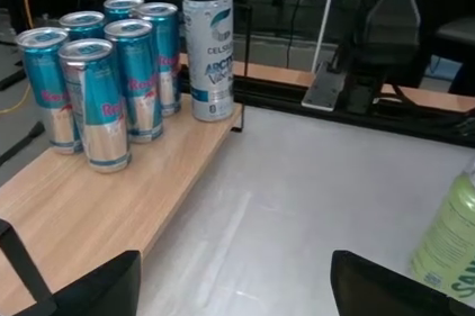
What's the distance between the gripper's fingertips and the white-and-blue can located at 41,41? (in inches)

13.9 inches.

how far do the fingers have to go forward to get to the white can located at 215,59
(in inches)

14.5 inches.

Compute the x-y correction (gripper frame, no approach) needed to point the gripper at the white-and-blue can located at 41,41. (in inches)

6.7 inches left, 3.3 inches up.

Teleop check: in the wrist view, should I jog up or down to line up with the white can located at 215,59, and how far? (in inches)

2.6 inches up.

